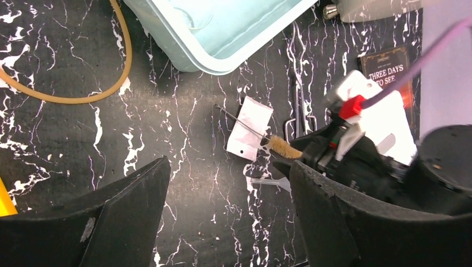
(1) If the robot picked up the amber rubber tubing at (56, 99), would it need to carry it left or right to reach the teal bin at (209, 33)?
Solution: right
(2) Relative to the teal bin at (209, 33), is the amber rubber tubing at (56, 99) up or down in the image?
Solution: down
